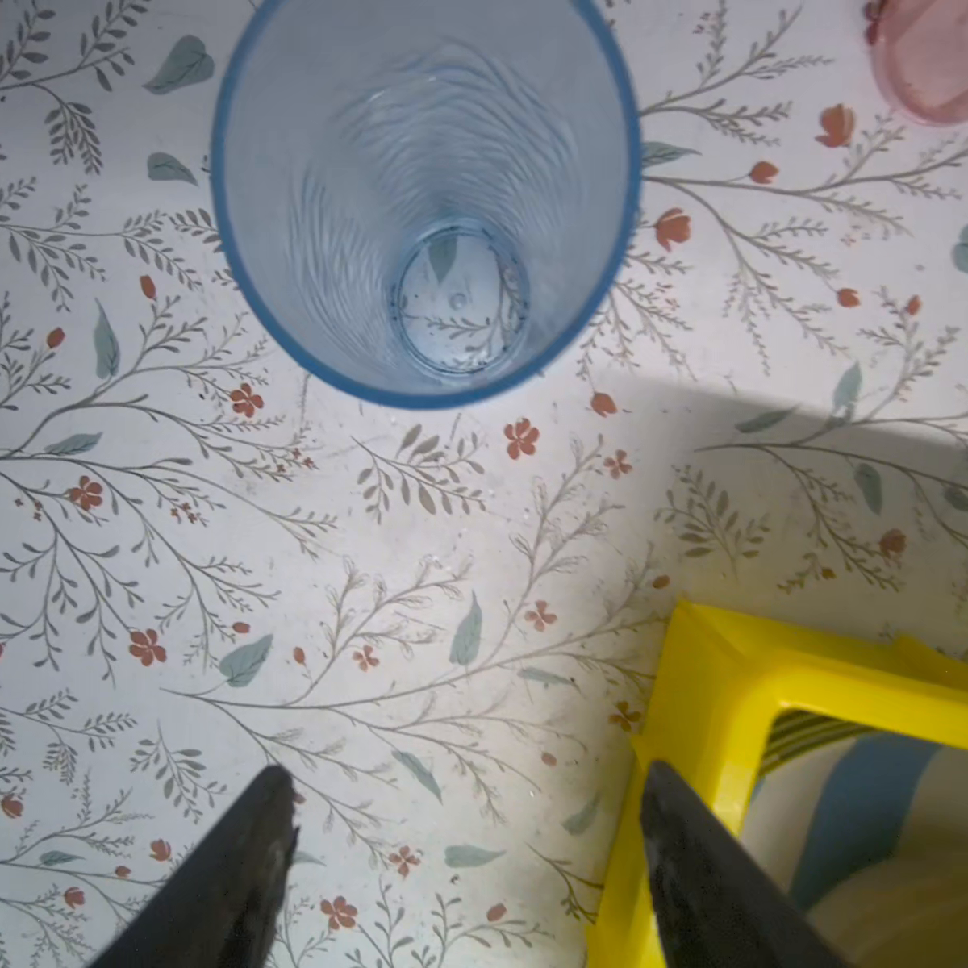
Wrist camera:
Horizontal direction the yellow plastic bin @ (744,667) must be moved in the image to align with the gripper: left.
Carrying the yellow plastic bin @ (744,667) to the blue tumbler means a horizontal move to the left in the frame.
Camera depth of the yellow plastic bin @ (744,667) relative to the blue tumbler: closer.
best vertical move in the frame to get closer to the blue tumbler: up
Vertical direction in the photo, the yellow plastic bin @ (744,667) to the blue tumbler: up.
